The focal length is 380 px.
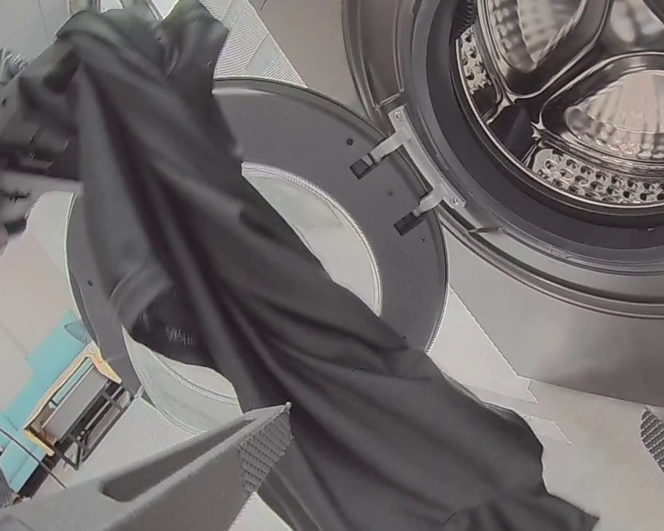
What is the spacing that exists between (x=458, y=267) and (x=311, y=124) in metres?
0.270

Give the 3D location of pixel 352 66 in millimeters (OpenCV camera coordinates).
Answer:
(12, -202, 361)

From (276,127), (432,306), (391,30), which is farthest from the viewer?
(432,306)

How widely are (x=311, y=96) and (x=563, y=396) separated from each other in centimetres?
59.0

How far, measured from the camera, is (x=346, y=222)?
0.399 metres

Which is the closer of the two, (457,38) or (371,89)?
(457,38)

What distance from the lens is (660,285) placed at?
0.266 metres

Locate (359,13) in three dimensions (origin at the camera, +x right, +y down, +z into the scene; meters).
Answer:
(0.013, -0.230, 0.307)

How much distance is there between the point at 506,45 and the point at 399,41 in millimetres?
307

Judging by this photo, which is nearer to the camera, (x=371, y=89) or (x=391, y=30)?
(x=391, y=30)

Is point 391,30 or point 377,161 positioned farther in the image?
point 377,161

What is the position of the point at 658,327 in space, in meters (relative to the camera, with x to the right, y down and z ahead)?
(0.332, 0.077, 0.298)

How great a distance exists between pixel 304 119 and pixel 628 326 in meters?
0.414

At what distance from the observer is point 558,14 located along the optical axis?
38.6cm

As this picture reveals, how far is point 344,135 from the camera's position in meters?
0.365

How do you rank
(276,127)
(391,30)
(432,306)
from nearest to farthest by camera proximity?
(391,30) < (276,127) < (432,306)

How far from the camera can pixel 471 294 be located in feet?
1.695

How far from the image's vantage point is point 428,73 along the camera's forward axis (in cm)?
30.4

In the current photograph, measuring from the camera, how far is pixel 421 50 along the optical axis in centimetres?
28.6

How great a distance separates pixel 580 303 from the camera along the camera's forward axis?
363 millimetres

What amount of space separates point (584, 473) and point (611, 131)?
20.38 inches

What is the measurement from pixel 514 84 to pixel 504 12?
0.391 ft

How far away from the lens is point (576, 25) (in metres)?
0.374
